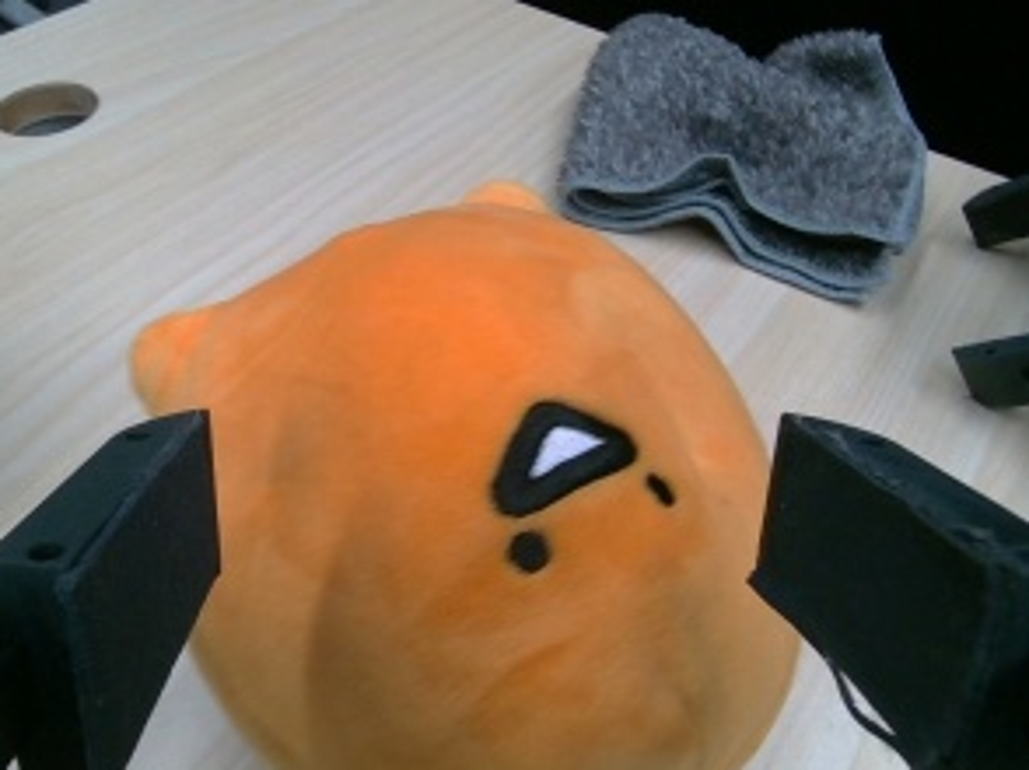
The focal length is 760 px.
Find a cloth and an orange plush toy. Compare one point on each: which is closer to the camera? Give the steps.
Cloth: at (771, 148), depth ~ 31.3 cm
Orange plush toy: at (498, 652), depth ~ 11.5 cm
Compare the depths: 11.5 < 31.3
Closer to the camera: orange plush toy
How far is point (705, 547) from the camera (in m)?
0.109
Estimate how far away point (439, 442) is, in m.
0.124
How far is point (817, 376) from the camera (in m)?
0.266
